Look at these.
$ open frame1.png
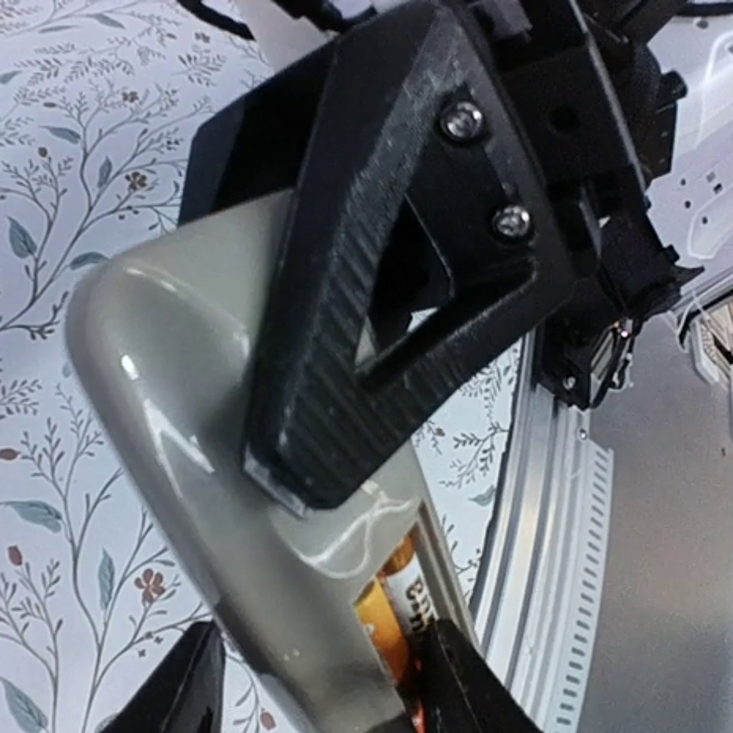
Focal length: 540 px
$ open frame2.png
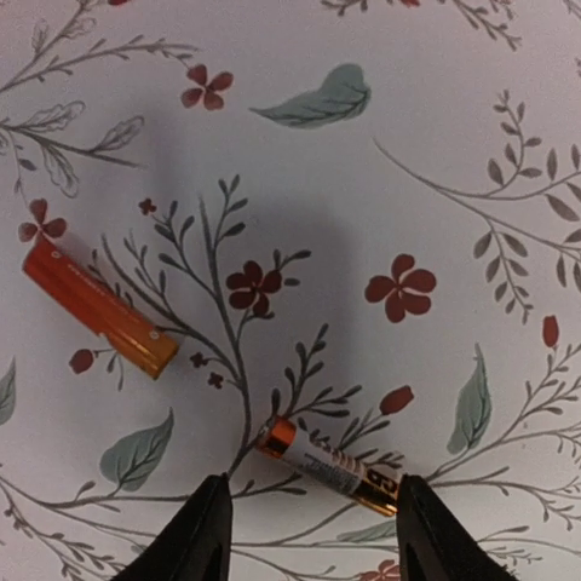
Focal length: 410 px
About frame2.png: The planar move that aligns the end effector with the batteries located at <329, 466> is 0.004 m to the right and 0.006 m up.
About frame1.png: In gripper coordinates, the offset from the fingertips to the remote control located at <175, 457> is 0.017 m to the left, 0.052 m up and 0.012 m back.
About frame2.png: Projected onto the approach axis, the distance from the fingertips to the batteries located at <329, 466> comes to 0.006 m.
